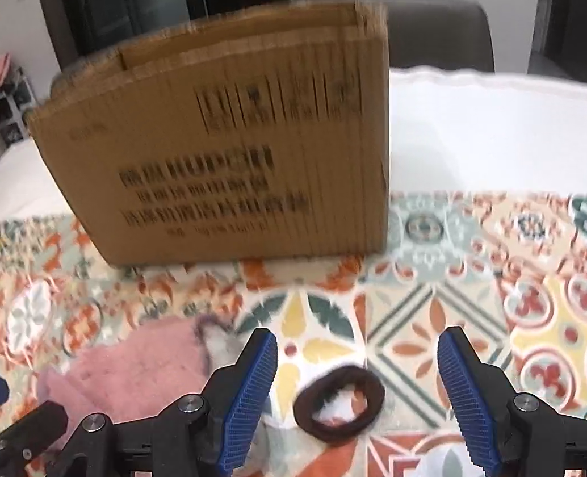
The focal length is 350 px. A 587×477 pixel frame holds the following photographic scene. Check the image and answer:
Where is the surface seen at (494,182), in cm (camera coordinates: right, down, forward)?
(17.7, -5.1, 27.3)

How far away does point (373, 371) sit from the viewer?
0.186 m

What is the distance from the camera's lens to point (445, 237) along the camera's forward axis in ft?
0.791

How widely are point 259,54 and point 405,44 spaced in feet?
1.524

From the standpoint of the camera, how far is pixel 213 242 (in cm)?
24.1

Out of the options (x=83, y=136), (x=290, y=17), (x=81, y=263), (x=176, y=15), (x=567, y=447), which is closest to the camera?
(x=567, y=447)

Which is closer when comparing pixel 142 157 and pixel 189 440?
pixel 189 440

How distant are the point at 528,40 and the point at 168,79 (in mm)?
1429

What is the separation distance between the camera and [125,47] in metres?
0.270

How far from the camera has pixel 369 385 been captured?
6.63 inches

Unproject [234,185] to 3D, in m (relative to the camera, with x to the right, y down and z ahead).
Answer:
(-0.035, -0.030, 0.202)

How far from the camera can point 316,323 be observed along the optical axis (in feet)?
0.705

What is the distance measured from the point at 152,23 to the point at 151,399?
1701mm

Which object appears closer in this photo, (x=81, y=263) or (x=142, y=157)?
(x=142, y=157)

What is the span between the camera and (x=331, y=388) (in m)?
0.175

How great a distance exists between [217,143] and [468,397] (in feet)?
0.538

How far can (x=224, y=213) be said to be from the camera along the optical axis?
219 millimetres

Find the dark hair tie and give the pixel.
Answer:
[338, 400]
